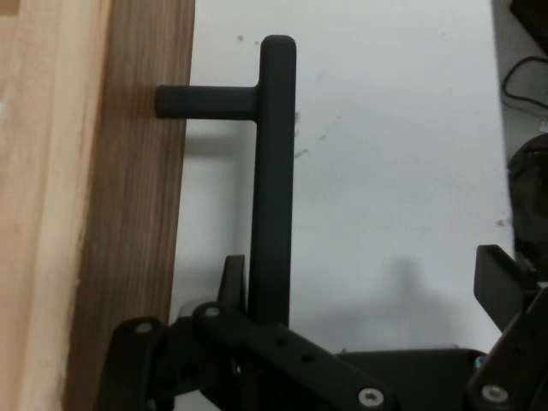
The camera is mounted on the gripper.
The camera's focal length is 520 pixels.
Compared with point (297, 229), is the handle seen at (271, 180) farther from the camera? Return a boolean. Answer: false
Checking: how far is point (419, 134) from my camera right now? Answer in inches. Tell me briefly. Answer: The distance between the lens and point (419, 134) is 10.3 in.
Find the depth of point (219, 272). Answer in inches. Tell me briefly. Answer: The range from the camera to point (219, 272) is 9.5 in.
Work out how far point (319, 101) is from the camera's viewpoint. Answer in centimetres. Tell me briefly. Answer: Point (319, 101) is at a depth of 26.8 cm.
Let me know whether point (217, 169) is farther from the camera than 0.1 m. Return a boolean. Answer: true
